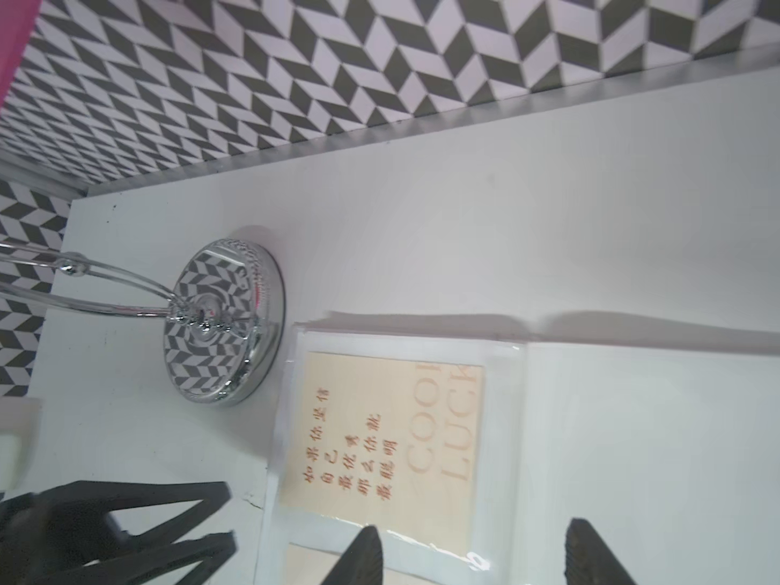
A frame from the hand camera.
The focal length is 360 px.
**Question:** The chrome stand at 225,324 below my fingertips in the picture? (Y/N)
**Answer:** N

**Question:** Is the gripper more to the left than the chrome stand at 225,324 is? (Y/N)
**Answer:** N

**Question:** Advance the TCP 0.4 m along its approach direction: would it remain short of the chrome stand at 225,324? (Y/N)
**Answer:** N

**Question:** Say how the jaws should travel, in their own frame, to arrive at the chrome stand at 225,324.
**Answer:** left: 0.196 m, down: 0.051 m, forward: 0.227 m

